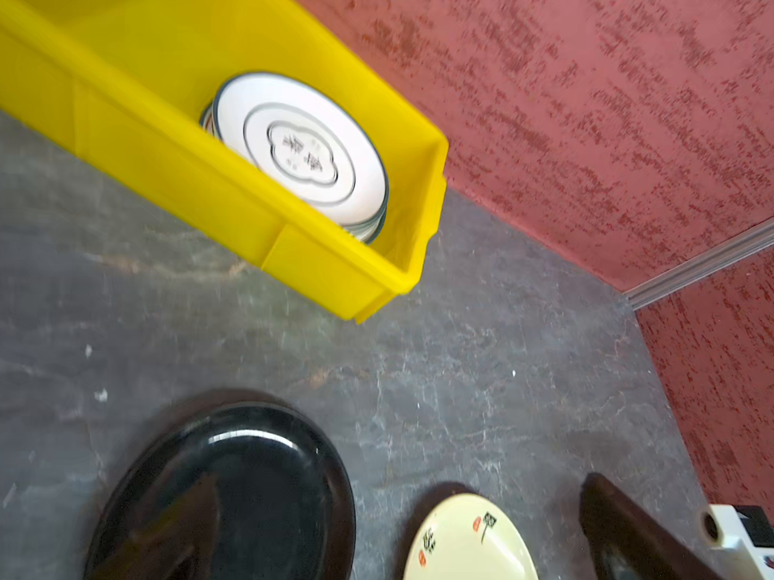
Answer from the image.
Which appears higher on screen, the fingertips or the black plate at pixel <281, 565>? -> the fingertips
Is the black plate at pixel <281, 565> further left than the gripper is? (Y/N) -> Y
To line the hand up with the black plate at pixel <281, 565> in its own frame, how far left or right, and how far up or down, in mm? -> 74 left / 168 down
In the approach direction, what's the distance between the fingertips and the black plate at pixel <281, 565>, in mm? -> 76
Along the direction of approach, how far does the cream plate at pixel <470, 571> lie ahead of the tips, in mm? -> 117
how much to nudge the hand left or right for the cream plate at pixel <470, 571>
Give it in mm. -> 63 right
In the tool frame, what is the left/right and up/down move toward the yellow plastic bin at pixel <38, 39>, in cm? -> 20.5 left / 11.3 up
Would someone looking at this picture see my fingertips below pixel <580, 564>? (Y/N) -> N
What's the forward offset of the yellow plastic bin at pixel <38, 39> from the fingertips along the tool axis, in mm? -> 190
